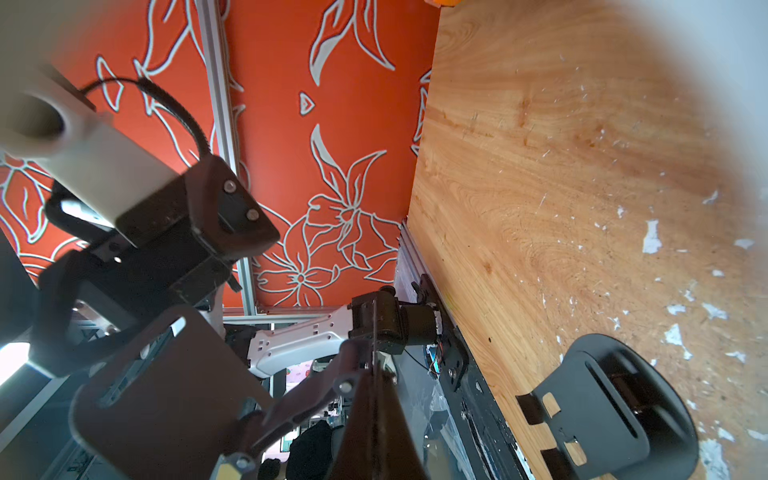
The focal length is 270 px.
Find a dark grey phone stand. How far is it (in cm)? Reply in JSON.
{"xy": [622, 415], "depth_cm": 16.5}
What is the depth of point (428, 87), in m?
0.602
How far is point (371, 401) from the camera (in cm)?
7.8
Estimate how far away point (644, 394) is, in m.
0.167
